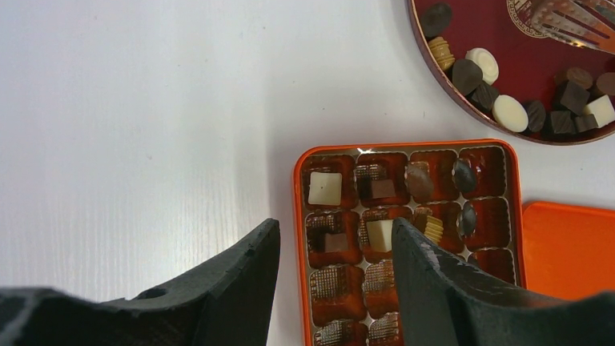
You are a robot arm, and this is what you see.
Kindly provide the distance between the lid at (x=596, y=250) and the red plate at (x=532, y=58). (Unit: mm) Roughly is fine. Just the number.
210
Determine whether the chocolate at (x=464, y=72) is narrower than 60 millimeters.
Yes.
